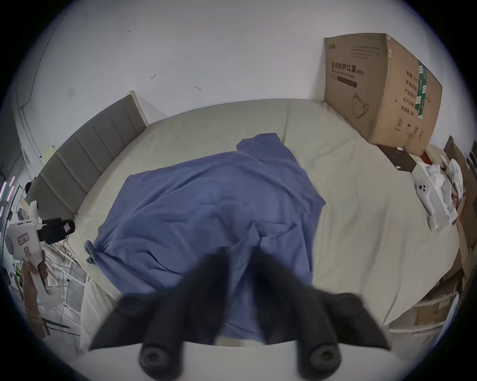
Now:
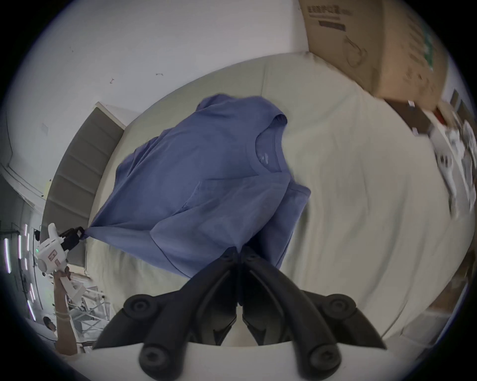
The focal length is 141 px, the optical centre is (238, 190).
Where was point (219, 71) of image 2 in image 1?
[249, 103]
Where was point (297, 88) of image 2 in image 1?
[312, 130]
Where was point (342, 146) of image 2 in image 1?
[341, 174]
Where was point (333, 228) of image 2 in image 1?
[333, 222]
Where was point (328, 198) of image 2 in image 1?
[330, 203]
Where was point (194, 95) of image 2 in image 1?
[226, 116]
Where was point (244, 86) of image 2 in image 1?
[271, 120]
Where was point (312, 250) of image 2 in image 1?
[320, 235]
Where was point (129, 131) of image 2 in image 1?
[151, 130]
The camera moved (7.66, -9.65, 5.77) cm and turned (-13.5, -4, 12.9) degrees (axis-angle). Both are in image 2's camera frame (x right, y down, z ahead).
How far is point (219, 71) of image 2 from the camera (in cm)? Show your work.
Match in image 1: (249, 103)
Lens distortion: too large to triangulate
Depth: about 60.8 cm
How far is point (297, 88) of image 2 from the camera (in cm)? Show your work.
Match in image 1: (312, 130)
Lens distortion: too large to triangulate
Depth: about 33.5 cm
